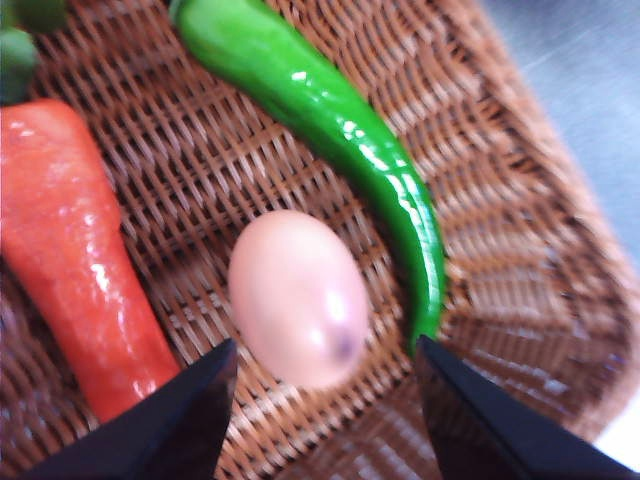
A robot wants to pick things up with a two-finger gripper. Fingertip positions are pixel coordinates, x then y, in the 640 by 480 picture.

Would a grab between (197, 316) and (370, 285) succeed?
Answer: Yes

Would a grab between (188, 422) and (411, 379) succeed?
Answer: No

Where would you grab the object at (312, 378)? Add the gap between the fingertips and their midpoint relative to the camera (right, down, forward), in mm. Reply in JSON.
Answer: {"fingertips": [[197, 307], [370, 283]], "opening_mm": 66, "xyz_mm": [-16, 21, 170]}

